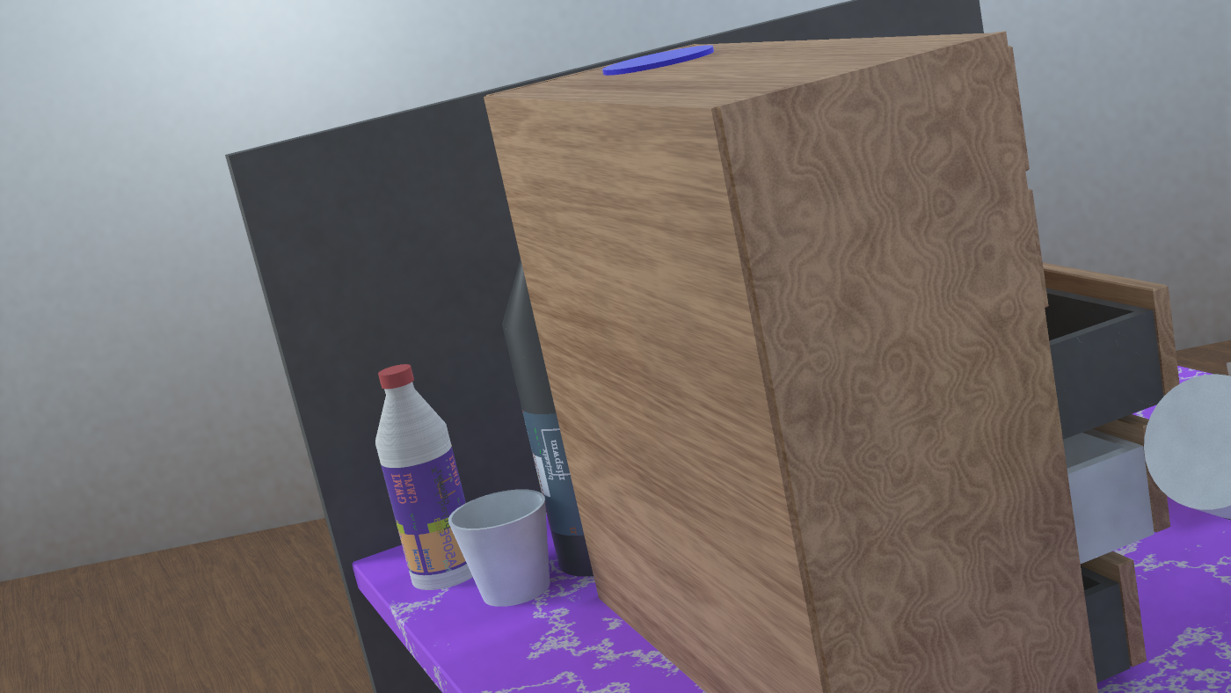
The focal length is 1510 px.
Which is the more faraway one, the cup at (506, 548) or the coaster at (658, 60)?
cup
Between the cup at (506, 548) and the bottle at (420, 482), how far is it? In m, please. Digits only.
0.12
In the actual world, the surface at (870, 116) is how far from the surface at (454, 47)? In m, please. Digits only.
3.29
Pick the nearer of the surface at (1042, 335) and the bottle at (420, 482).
surface at (1042, 335)
